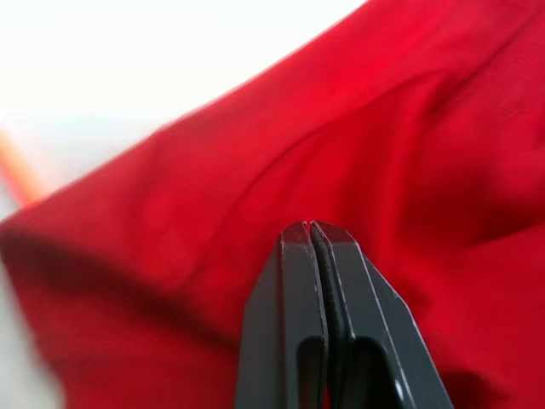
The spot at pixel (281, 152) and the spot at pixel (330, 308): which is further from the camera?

The spot at pixel (281, 152)

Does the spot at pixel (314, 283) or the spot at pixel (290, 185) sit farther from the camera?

The spot at pixel (290, 185)

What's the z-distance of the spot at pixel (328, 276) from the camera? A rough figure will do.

0.07 meters

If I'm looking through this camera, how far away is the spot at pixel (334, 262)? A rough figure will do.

0.07 meters

